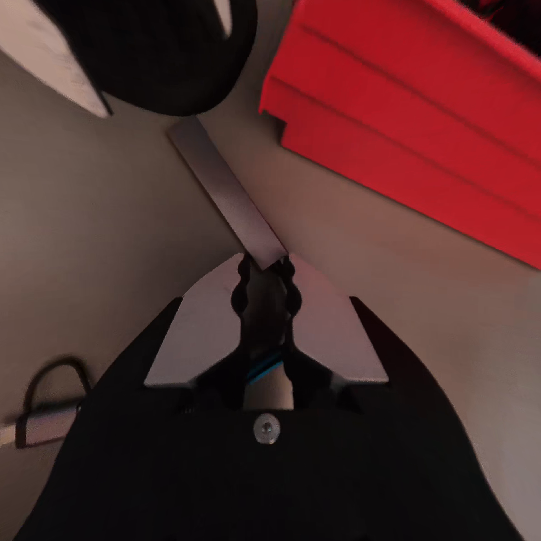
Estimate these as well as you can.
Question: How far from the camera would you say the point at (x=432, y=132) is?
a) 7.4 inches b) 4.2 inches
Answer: b

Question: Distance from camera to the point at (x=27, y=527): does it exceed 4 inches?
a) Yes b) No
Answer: b

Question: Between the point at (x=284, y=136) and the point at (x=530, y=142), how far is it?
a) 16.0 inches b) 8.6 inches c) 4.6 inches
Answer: c

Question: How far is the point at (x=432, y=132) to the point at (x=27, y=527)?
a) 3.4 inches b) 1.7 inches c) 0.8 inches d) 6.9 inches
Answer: d

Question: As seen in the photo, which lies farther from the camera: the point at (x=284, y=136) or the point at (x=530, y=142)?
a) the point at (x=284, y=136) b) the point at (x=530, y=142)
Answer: a

